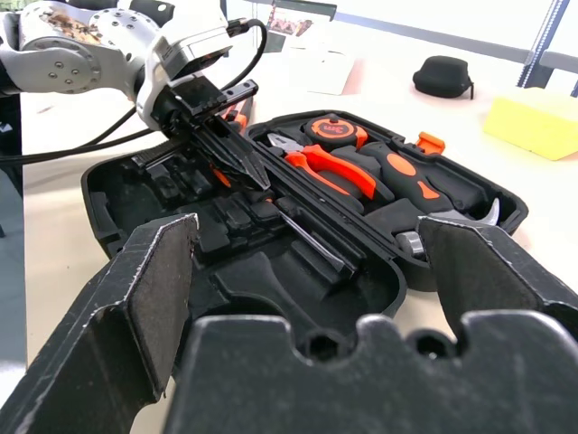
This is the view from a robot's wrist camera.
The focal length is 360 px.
Input: Is the spot at (x=161, y=337) nearer to the camera than the spot at (x=487, y=368), or the other way round?
Output: the spot at (x=487, y=368)
Input: what is distance of the spot at (x=318, y=320) to the camera
Roughly is fine. Don't use digits.
Output: one hundred ninety-nine millimetres
Input: How far does the spot at (x=184, y=194) lie from the point of view of this shot? Roughly is fine. Don't use digits.
Output: two hundred ninety millimetres
Input: I need the actual distance from the spot at (x=320, y=416) to the spot at (x=184, y=194), not the on-screen one. Roughly is fine. Don't use digits.
Output: two hundred sixty-eight millimetres
Input: Not the pixel distance, the real one: how far is the spot at (x=45, y=18) from the spot at (x=161, y=337)? Roughly is fine. Don't use digits.
Output: three hundred seven millimetres
Input: From the camera, how far is the spot at (x=45, y=18)? Roughly is fine. Don't use digits.
Output: two hundred sixty-nine millimetres
Input: camera to the spot at (x=441, y=256) distance pls
Roughly is fine. Don't use digits.
Output: ninety-one millimetres
Input: What's the range from the camera to the spot at (x=320, y=416)? Roughly is fine. Don't use digits.
Output: thirty-nine millimetres
